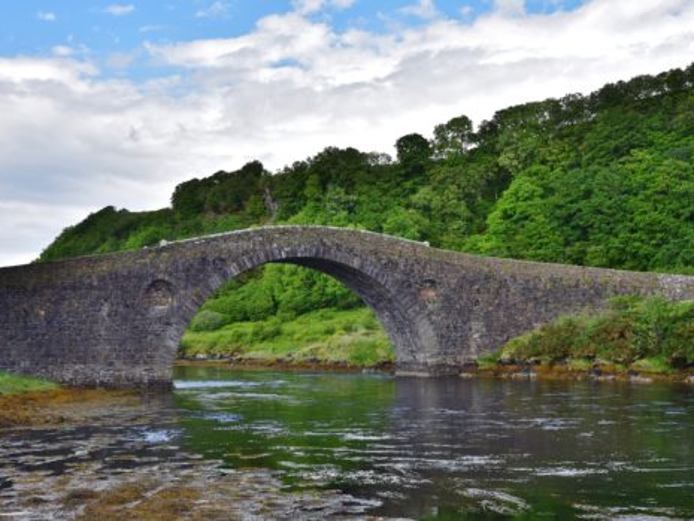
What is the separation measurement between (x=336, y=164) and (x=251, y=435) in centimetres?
6297

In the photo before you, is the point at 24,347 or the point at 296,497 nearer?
the point at 296,497

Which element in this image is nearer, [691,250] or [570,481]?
[570,481]

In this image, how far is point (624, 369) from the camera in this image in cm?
2997

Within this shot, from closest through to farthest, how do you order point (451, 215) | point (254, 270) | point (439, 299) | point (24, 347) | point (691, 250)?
1. point (24, 347)
2. point (439, 299)
3. point (691, 250)
4. point (451, 215)
5. point (254, 270)

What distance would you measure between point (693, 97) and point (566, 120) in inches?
449

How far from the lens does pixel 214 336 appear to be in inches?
2174

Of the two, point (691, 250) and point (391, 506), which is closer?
point (391, 506)

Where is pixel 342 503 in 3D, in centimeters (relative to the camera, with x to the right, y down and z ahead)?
(-5, 261, 970)

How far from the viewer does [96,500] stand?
9.72m

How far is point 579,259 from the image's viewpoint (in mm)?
48618

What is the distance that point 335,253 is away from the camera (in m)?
32.0

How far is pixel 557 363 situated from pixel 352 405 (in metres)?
13.1

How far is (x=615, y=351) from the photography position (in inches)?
1217

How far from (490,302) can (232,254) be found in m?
10.9

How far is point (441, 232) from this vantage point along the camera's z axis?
58.8 metres

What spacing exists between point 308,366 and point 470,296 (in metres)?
11.4

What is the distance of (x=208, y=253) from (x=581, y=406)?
1359 cm

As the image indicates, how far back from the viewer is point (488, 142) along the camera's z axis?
73381mm

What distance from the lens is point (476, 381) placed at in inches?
1220

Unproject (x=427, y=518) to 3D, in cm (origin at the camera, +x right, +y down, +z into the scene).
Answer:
(80, 257, 899)

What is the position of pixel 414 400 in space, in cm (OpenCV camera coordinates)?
(176, 367, 2364)

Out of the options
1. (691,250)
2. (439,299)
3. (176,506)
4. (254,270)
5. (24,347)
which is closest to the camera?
(176,506)
